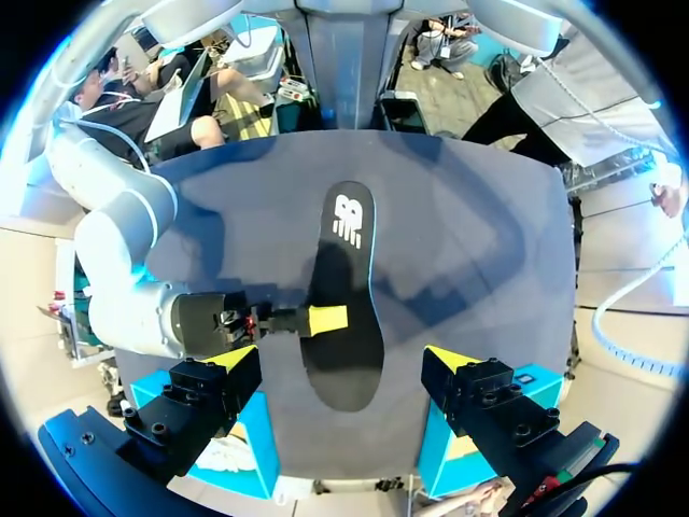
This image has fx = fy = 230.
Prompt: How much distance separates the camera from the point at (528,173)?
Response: Approx. 493 mm

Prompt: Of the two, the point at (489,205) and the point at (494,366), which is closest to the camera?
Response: The point at (494,366)

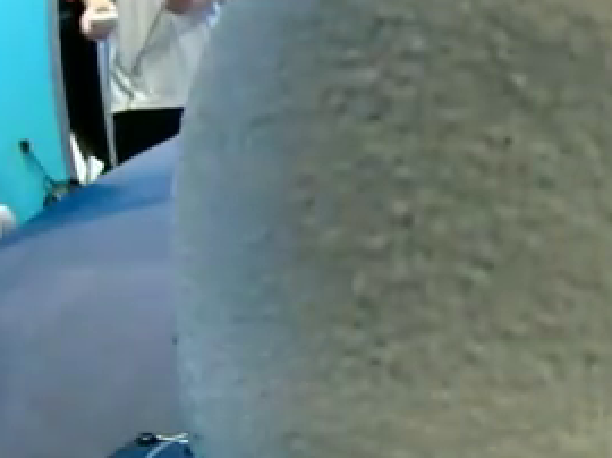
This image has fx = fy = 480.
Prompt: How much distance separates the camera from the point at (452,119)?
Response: Approx. 41 mm

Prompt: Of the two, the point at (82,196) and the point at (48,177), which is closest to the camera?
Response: The point at (82,196)

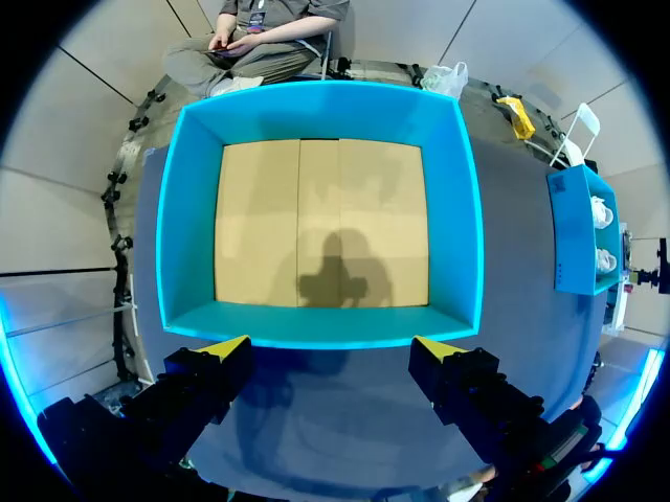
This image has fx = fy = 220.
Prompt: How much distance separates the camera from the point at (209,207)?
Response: Approx. 317 mm

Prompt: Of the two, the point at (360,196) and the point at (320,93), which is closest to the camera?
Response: The point at (320,93)

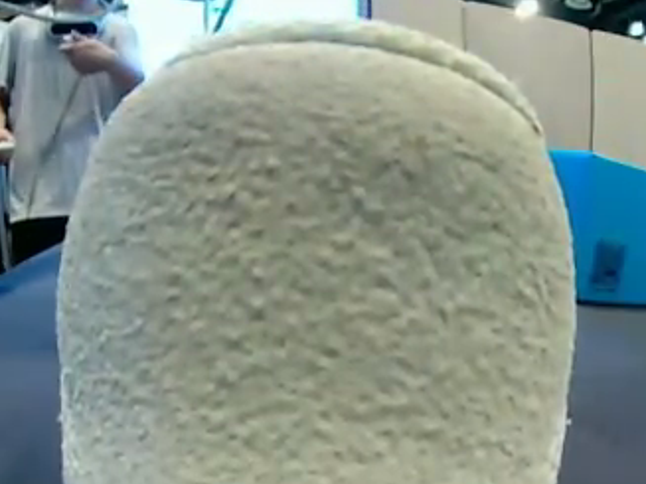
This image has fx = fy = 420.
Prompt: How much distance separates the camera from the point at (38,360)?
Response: Approx. 211 mm

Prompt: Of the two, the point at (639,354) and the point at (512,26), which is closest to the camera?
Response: The point at (639,354)

